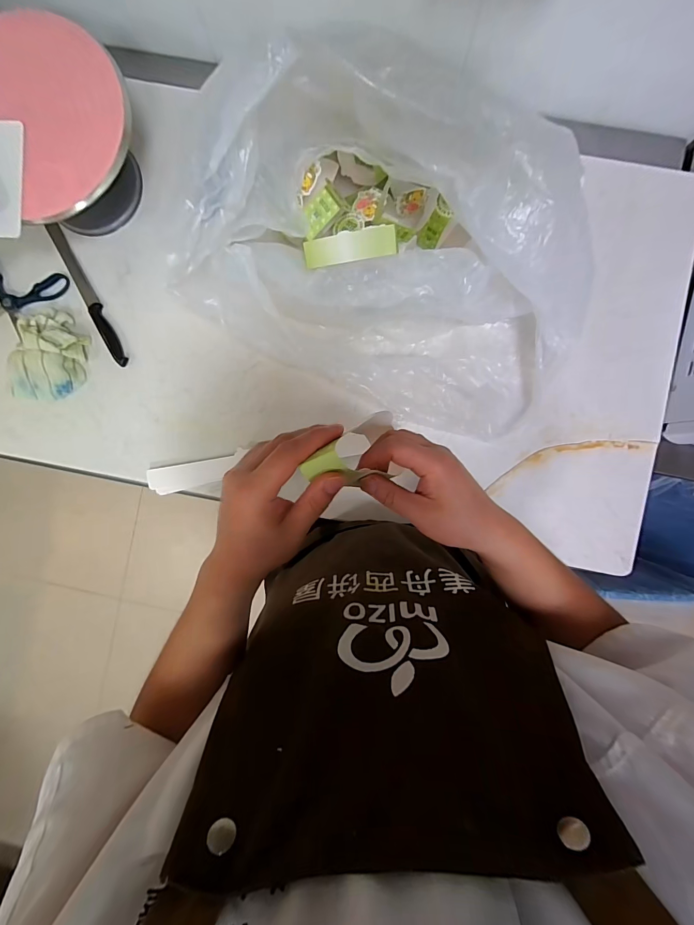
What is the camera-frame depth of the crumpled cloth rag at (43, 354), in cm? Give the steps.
Edge pixels: (49, 308), (49, 401)
Actual size across the line of sight ≈ 16.8 cm
Apparent size = 401 − 308 = 93 px
Focal length ≈ 360 px
Distance from the camera = focal length × actual size ÷ apparent size = 360 × 16.8 ÷ 93 = 65.0 cm
